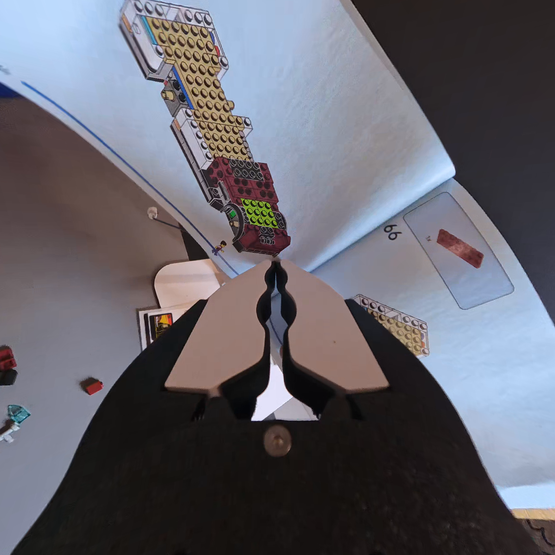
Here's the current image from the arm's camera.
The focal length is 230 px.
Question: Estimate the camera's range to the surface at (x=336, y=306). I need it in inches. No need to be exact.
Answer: 4 inches

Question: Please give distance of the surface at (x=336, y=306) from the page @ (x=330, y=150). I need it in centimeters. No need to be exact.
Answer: 8 centimeters

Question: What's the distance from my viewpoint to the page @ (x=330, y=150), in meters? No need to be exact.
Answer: 0.12 meters

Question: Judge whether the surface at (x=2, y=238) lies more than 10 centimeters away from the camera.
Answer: yes

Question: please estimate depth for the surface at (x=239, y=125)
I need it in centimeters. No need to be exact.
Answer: 12 centimeters

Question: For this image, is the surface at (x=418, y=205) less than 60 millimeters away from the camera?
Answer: no

